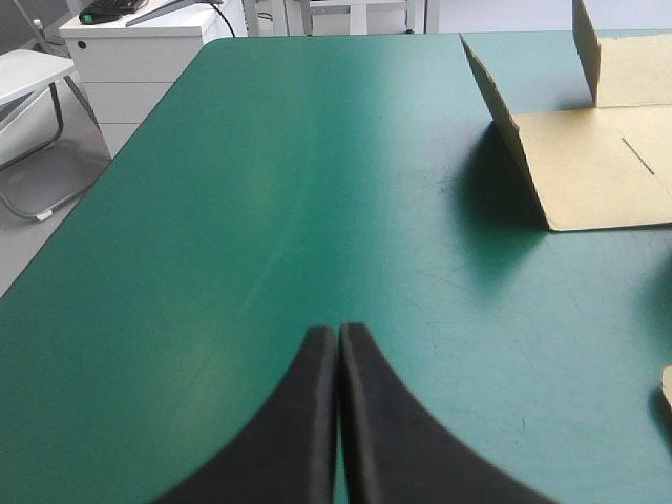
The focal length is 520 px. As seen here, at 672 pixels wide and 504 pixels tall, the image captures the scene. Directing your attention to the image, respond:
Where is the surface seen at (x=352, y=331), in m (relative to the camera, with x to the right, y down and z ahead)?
(0.004, 0.023, 0.112)

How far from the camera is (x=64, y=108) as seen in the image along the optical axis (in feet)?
8.484

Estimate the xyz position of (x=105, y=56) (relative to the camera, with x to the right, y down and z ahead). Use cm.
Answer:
(-63.9, -48.1, 148.0)

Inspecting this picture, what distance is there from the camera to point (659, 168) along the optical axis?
17.93 inches

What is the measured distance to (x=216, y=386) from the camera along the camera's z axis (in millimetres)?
319

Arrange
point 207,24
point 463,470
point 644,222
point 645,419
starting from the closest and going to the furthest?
point 463,470, point 645,419, point 644,222, point 207,24

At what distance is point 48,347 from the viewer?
351 millimetres

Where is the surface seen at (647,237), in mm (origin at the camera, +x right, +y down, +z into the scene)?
(235, 9, 392)

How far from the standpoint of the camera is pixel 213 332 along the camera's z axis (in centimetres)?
35.1

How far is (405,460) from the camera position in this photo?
2.63 inches

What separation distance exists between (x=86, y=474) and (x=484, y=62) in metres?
0.584

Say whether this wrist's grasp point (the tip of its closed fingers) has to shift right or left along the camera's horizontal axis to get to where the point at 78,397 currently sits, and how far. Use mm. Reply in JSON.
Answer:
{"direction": "left", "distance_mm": 156}

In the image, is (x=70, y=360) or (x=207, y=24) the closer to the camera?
(x=70, y=360)

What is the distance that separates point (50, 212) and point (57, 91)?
93.6 centimetres

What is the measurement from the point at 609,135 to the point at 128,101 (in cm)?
142.6

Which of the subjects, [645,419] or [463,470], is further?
[645,419]

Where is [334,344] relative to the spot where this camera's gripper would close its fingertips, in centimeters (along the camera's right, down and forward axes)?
(-0.1, -0.8, -1.6)

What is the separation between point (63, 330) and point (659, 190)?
0.472 meters

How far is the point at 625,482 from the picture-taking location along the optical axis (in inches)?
10.30

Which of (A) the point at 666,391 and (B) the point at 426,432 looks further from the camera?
(A) the point at 666,391

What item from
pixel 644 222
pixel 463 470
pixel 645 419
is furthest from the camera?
pixel 644 222

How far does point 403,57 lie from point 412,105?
12.8 centimetres

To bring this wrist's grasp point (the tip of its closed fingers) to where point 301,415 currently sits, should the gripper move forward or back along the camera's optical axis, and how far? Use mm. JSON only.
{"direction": "back", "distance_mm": 41}

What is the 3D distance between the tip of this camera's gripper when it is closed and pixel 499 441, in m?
0.203

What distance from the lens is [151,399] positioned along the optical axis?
31.5 centimetres

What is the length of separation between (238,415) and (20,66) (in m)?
1.969

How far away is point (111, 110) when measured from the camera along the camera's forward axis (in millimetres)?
1618
